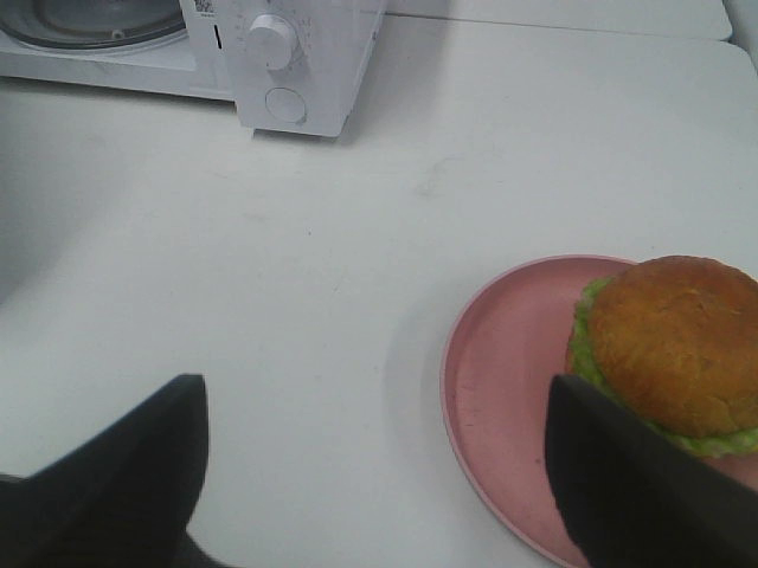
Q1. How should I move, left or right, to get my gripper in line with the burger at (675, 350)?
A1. Right

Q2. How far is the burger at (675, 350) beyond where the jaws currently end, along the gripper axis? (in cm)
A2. Approximately 12.4 cm

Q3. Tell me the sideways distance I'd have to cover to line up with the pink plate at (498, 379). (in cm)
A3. 7.9 cm right

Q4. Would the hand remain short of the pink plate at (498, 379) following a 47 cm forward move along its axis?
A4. No

